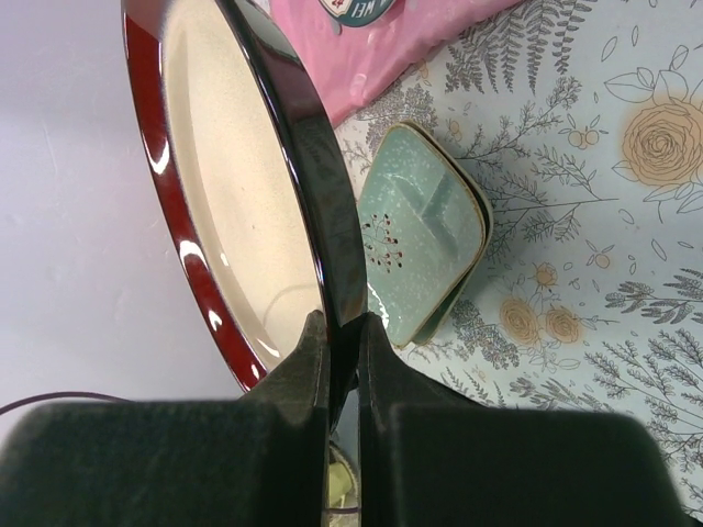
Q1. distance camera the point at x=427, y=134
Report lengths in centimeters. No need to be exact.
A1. 33

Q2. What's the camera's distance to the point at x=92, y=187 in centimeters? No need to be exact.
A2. 76

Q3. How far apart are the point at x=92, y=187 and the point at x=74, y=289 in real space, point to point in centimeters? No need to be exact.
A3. 19

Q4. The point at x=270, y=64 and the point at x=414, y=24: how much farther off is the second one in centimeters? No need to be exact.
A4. 21

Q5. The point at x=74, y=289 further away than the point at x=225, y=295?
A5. yep

